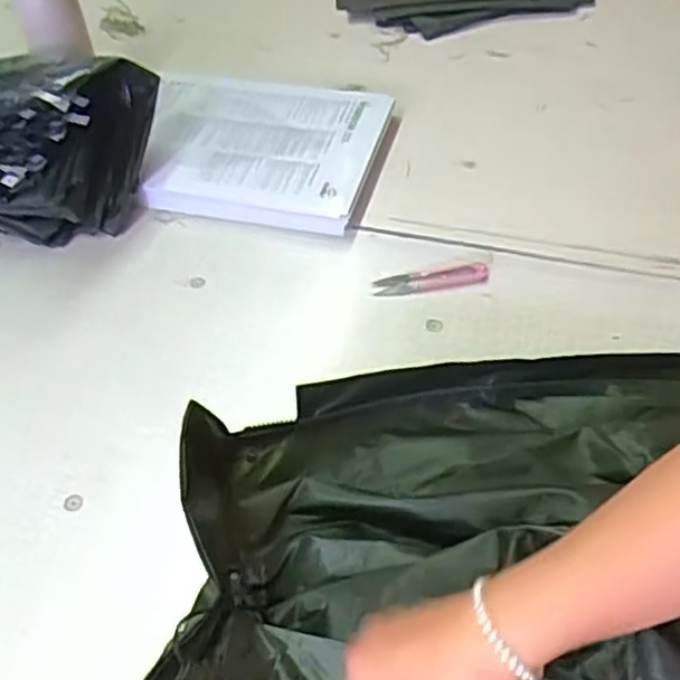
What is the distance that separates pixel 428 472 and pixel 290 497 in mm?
103

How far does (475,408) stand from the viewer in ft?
1.937

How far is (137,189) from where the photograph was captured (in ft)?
2.497

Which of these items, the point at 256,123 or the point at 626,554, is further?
the point at 256,123

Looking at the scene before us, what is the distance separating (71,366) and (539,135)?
1.772 feet

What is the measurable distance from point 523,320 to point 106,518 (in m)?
0.374

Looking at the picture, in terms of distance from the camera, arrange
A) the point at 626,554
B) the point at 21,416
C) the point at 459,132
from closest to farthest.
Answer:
the point at 626,554 → the point at 21,416 → the point at 459,132

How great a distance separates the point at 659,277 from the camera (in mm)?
684

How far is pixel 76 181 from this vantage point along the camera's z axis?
2.347 feet

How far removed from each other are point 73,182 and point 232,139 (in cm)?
17.8

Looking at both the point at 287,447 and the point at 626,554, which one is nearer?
the point at 626,554

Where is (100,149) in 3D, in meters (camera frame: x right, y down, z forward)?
(-0.231, -0.183, 0.729)

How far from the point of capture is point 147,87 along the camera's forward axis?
0.749 metres

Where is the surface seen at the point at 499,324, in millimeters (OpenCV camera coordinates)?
(134, -12, 643)

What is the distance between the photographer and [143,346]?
66.2cm

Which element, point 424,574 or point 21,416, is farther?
point 21,416

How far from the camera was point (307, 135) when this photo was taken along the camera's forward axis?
2.615ft

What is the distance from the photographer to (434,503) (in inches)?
19.79

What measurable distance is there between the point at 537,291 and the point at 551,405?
130mm

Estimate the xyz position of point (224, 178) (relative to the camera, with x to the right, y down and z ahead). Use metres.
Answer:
(-0.114, -0.159, 0.749)

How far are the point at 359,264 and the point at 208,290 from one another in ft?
0.464

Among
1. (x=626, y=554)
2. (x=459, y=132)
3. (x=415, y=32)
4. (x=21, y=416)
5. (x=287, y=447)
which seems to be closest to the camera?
(x=626, y=554)

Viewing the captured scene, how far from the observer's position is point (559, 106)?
0.861m
